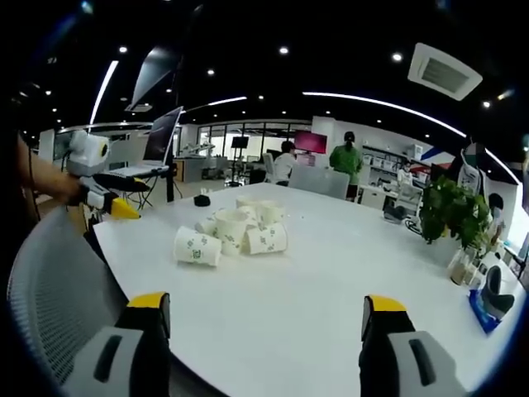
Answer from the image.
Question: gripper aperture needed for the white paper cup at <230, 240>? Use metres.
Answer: roughly 0.065 m

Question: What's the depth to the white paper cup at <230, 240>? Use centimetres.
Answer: Maybe 35.6 cm.

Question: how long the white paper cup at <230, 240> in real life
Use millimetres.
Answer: I'd guess 100 mm.

